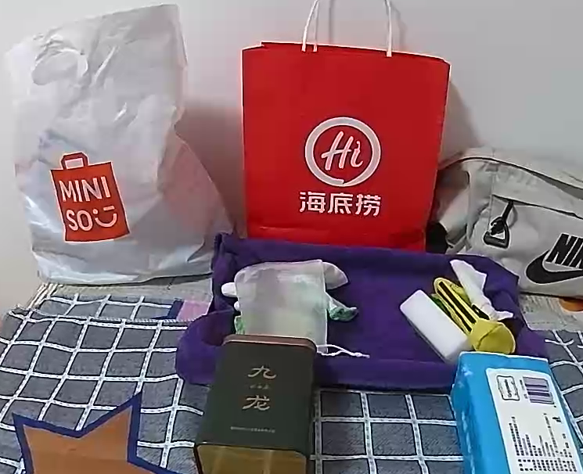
Operator: Less than 27 inches from the camera: is that where the yellow clip at (479, 321) is? (yes/no)
Robot: yes
Operator: Less than 12 inches from the camera: is that where the grey Nike pouch at (557, 238) is? (yes/no)
Robot: no
Operator: Less than 30 inches from the camera: is that where the purple towel at (381, 336) is? (yes/no)
Robot: yes
Operator: Less than 27 inches from the camera: is that where the red paper bag at (346, 149) is? (yes/no)
Robot: yes
Operator: Less than 10 inches from the camera: is that where point (439, 359) is? (yes/no)
Robot: no
Operator: Less than 10 inches from the camera: is that where the white block at (432, 324) is? (yes/no)
Robot: no
Operator: The white block at (432, 324) and the white Miniso bag at (99, 156): distance?
Robot: around 14.6 inches
